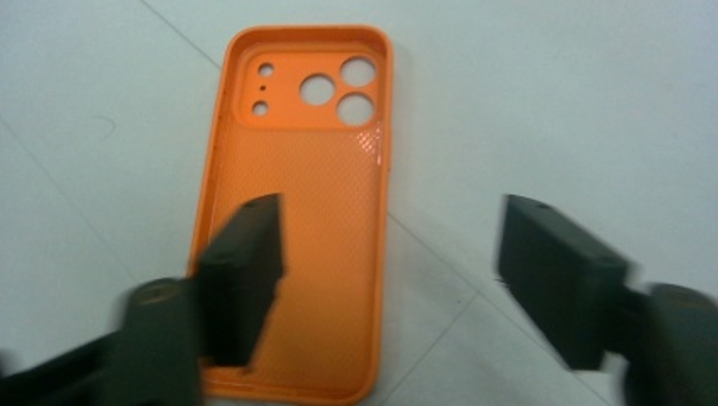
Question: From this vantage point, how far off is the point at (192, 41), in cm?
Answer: Roughly 18.4 cm.

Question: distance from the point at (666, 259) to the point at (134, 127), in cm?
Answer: Roughly 23.2 cm.

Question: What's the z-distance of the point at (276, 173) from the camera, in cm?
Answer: Roughly 16.0 cm.

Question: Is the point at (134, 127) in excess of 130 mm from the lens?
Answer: Yes.

